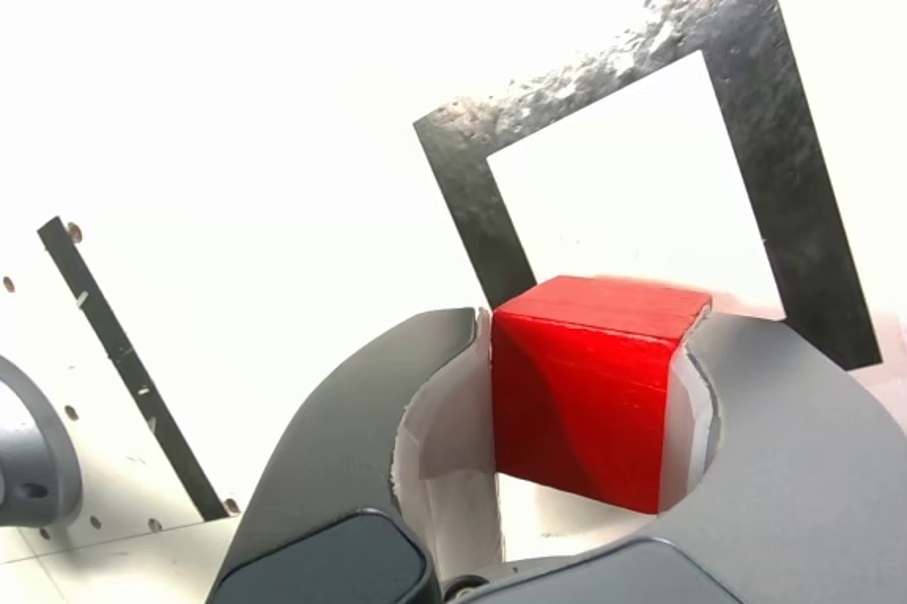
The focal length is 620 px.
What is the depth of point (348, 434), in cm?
8.6
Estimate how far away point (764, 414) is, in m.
0.077
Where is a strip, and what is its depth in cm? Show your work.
Pixel: (125, 365)
Edge pixels: (47, 223), (216, 518)
Size in pixels = √((216 − 47)² + (518 − 223)²) = 340 px
Actual size ≈ 15.0 cm
Distance = focal length × actual size ÷ size in pixels = 620 × 15.0 ÷ 340 = 27.4 cm
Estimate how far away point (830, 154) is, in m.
0.143
